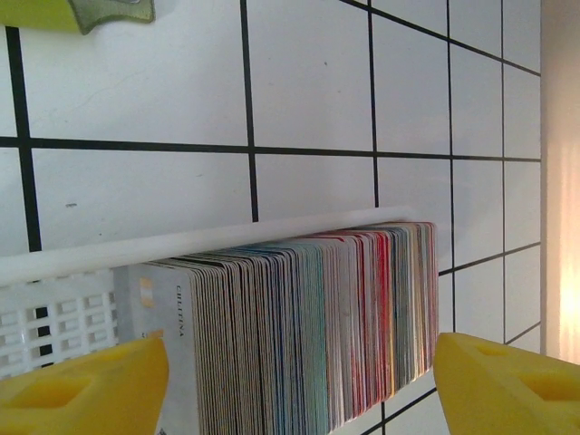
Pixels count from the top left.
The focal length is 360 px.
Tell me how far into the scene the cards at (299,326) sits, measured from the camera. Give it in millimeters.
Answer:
The camera is 144mm from the cards at (299,326).
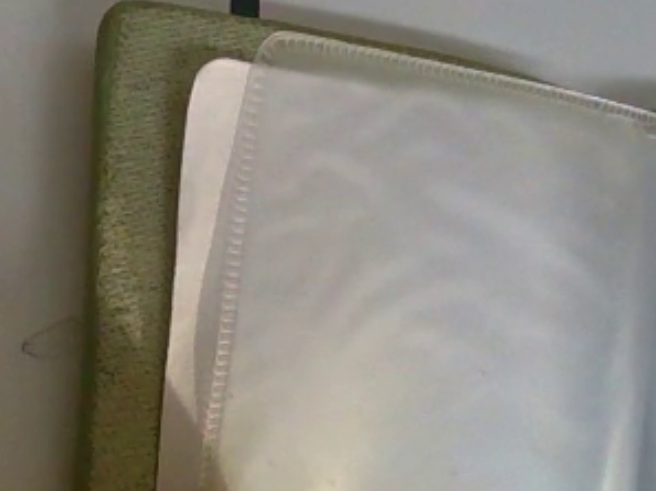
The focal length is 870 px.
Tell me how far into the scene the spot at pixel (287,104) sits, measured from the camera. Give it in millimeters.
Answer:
The camera is 100mm from the spot at pixel (287,104).
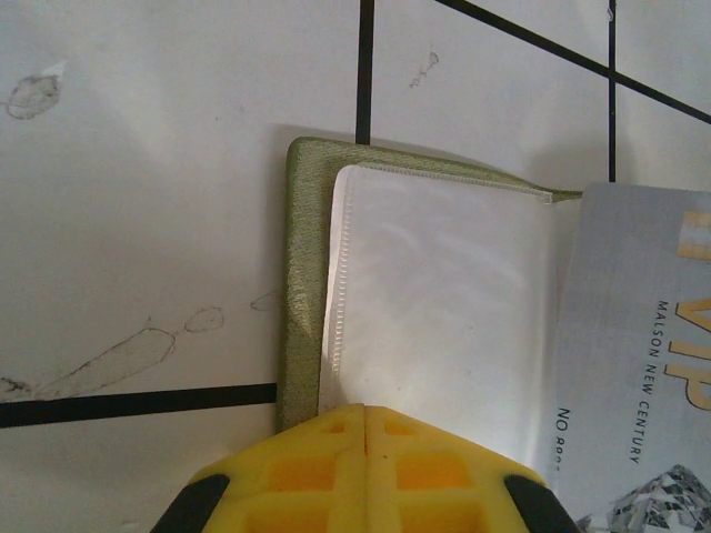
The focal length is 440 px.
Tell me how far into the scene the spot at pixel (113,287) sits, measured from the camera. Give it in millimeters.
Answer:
The camera is 76mm from the spot at pixel (113,287).
